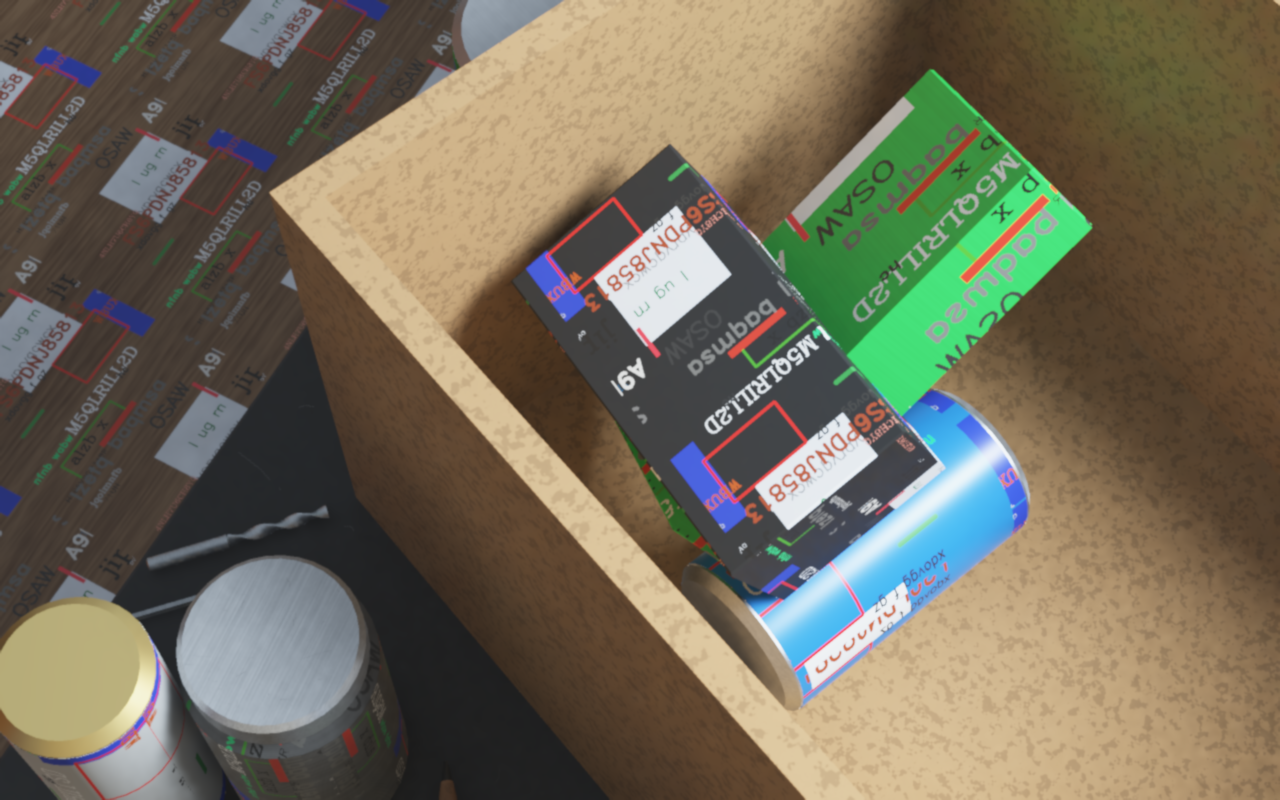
Depth to the surface at (465, 603), please. No need to be exact.

about 759 mm

What is the direct line distance between the surface at (59, 589) and the box @ (724, 377)? No need to be exact.

about 1150 mm

How much distance separates the camera from the box @ (724, 377)? No need to be exact.

about 678 mm

I need the actual distance from the can @ (876, 563) to the surface at (831, 621), not the on-screen one. No need to be exact.

about 27 mm

